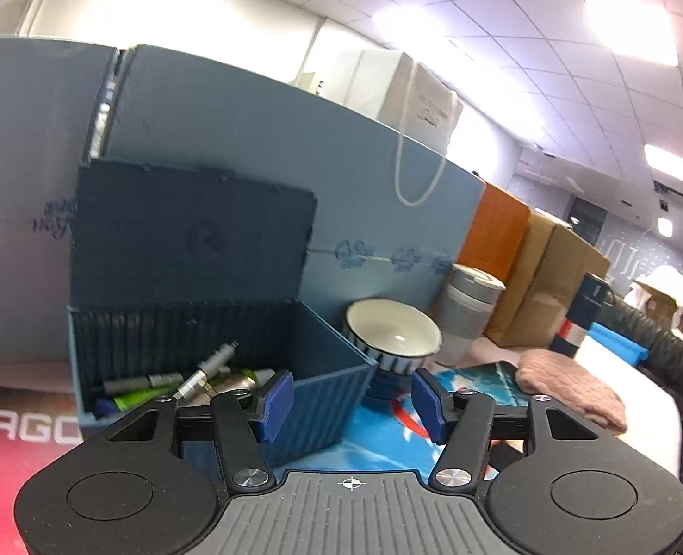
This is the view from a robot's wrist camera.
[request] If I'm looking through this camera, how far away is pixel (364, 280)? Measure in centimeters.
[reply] 39.1cm
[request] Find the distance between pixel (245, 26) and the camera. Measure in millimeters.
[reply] 2859mm
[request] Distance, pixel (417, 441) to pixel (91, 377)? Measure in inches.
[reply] 12.0in
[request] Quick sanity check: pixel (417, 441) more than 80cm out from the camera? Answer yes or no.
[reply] no
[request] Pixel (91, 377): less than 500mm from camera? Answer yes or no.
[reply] yes
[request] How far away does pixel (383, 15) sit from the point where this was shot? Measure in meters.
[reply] 2.793m
